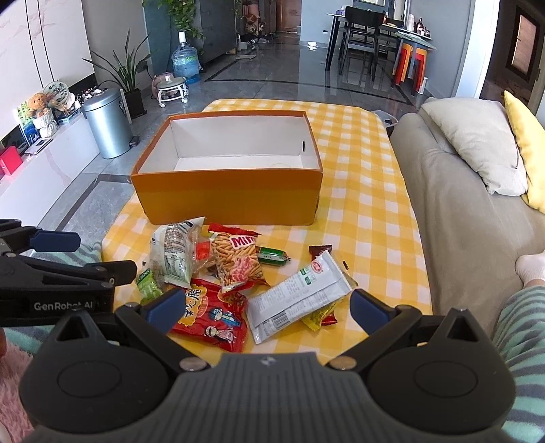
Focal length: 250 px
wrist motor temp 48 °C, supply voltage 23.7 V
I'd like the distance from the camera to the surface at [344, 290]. 11.2 inches
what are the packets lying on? They're on a yellow and white checked surface.
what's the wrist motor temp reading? 48 °C
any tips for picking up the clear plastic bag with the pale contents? Pinch it gently near the top and lift slowly so the thin plastic doesn't tear or slip.
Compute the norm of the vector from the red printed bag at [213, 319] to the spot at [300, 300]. 4.4 inches
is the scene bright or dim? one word Bright
